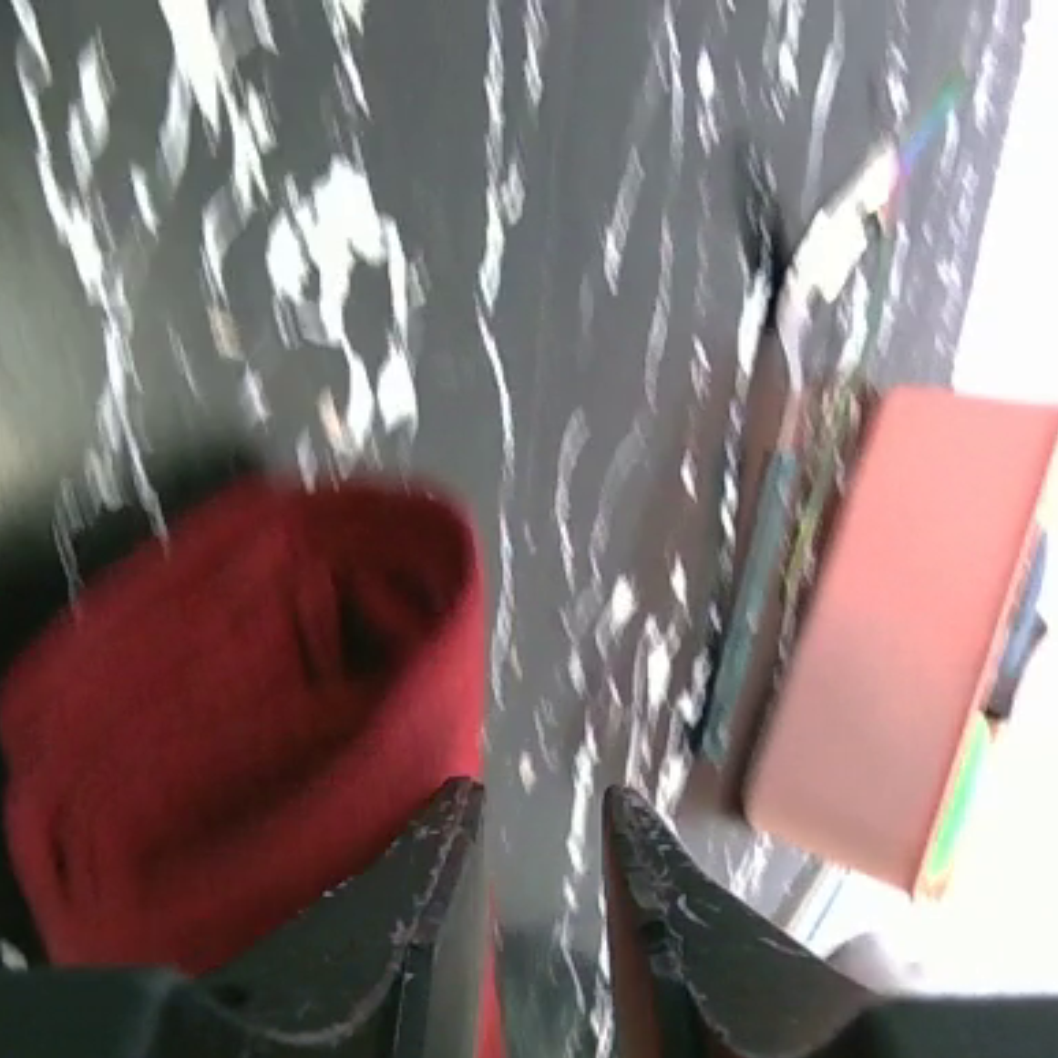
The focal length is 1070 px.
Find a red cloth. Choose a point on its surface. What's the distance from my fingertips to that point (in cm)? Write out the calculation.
Where the fingertips would meet: pixel (550, 804), depth ≈ 14.9 cm
Red cloth: pixel (252, 698), depth ≈ 14.8 cm
Forward = object depth - fingertip depth = 14.8 - 14.9 = -0.1 cm
Right of the fingertips ≈ -4.1 cm
Down from the fingertips ≈ -1.5 cm
Straight-line distance = √(forward² + right² + down²) = √((-0.1)² + (-4.1)² + (-1.5)²) = 4.4 cm
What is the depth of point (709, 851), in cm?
45.9
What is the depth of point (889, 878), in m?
0.442
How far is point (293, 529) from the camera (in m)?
0.156
